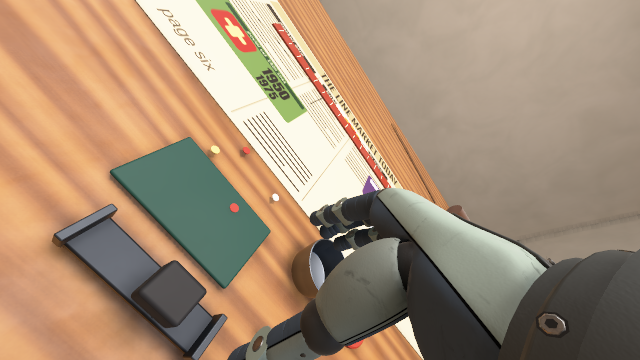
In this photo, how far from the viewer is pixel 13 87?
0.275 metres

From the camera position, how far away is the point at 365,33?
2285 millimetres

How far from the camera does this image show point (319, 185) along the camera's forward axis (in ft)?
2.075

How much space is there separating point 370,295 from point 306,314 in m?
0.028

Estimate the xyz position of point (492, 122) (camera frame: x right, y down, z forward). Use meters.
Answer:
(1.639, -0.546, 2.263)

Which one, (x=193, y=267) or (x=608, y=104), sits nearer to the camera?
(x=193, y=267)

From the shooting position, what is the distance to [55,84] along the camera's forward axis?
0.305 metres

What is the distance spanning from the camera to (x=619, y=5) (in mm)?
1659

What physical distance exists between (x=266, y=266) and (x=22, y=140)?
345 millimetres

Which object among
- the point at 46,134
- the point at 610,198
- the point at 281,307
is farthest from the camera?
the point at 610,198

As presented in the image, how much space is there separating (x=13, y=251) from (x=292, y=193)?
1.286 ft

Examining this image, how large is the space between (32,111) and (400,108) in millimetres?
2601

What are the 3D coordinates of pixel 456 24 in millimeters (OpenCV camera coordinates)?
(1155, -1316, 2016)

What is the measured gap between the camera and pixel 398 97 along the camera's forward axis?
8.048 feet

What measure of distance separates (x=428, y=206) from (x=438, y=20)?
2584 mm

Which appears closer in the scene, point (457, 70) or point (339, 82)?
point (339, 82)

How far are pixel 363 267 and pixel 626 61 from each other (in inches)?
117.06

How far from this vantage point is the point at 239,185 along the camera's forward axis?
45.1 centimetres

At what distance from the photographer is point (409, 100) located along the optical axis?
2.430 metres

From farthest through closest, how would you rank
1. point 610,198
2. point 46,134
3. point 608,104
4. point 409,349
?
point 610,198 > point 608,104 > point 409,349 > point 46,134

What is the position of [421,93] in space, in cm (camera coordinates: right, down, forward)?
(100.6, -85.7, 236.0)

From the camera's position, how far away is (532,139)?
2.214m

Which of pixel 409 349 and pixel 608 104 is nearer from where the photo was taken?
pixel 409 349
